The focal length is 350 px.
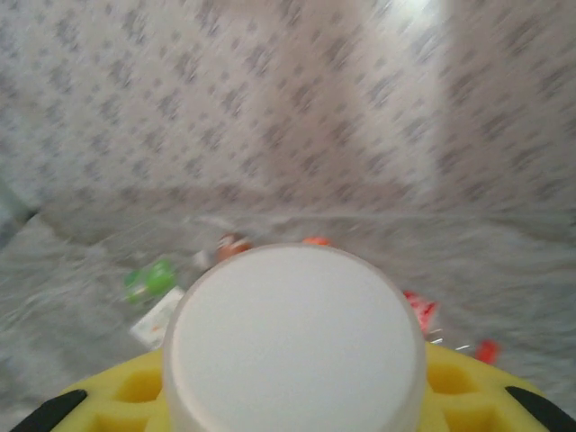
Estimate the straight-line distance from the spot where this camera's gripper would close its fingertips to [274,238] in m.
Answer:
0.568

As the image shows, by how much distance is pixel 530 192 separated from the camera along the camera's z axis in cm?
60.6

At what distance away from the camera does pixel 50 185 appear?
0.786 metres

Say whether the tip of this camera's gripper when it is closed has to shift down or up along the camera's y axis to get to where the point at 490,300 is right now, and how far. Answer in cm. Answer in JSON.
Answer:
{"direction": "down", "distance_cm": 8.7}

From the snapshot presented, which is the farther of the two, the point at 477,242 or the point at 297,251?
the point at 477,242

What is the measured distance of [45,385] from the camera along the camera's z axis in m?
0.518

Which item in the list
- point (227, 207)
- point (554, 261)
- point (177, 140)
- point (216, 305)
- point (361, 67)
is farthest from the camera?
point (227, 207)

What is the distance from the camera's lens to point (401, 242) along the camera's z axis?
0.607m

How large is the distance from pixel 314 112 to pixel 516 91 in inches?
11.34

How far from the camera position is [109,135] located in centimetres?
65.6

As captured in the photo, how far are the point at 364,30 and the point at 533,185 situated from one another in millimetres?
395

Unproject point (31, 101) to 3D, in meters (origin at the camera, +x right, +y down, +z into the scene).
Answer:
(-0.464, -0.208, 0.628)

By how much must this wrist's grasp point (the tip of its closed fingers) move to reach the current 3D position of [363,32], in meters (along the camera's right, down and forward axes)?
(0.098, -0.281, 0.373)

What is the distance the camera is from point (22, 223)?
847mm

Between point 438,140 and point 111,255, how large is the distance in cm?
63.8

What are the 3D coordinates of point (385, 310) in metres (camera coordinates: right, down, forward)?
(0.019, 0.018, 0.068)

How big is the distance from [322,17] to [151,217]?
0.524 meters

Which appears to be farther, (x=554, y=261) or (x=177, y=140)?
(x=177, y=140)

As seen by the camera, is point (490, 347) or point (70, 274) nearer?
point (490, 347)

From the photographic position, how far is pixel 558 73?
46.6 cm

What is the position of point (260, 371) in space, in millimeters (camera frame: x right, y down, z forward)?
(-5, 26, 59)

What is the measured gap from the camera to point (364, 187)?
0.654m

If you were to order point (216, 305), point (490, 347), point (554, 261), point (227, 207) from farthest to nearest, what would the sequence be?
point (227, 207)
point (554, 261)
point (490, 347)
point (216, 305)

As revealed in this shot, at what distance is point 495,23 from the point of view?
1.432 ft

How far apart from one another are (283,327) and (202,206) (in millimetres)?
718

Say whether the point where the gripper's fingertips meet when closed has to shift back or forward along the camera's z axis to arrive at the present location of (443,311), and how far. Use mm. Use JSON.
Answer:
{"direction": "forward", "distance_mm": 414}

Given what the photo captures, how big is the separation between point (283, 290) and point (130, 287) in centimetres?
55.3
